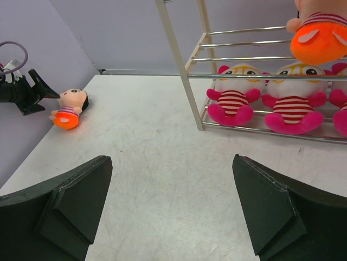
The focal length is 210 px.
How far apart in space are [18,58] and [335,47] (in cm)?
90.2

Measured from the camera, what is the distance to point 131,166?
1.997 ft

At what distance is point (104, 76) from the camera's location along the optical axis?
0.974 meters

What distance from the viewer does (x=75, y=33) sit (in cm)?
90.0

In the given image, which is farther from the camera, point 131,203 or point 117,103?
point 117,103

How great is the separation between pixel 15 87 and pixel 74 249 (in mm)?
708

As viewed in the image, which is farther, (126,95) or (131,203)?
(126,95)

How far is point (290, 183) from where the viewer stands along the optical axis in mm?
89

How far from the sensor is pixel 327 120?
19.51 inches

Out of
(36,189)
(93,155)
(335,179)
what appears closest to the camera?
(36,189)

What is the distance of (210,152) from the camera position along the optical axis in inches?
21.90

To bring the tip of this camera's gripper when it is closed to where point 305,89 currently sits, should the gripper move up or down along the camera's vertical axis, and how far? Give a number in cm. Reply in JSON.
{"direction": "up", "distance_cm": 10.8}

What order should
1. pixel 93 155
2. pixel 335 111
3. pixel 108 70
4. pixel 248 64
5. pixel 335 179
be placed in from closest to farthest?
pixel 335 179, pixel 335 111, pixel 248 64, pixel 93 155, pixel 108 70

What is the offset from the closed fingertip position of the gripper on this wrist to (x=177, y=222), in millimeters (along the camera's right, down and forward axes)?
(14, 185, 322)

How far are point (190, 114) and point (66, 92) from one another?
486 millimetres

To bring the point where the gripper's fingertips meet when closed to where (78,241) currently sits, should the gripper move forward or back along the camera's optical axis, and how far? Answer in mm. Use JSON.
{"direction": "back", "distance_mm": 51}

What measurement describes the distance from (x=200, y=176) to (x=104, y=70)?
772mm

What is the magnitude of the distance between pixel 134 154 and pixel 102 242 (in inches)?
9.47

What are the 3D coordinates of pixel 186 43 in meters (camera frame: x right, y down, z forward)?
(0.049, -0.290, 0.719)

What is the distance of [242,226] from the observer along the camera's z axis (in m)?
0.426

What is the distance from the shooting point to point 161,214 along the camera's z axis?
0.494 metres

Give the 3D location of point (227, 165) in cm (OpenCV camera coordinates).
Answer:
(13.4, 8.5, 51.9)

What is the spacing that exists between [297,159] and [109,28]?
2.491 ft

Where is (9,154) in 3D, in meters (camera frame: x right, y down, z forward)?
(-0.581, 0.087, 0.752)

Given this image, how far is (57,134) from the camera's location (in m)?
0.808

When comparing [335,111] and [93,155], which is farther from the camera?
[93,155]

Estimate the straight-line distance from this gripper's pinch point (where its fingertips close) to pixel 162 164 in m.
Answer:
0.437
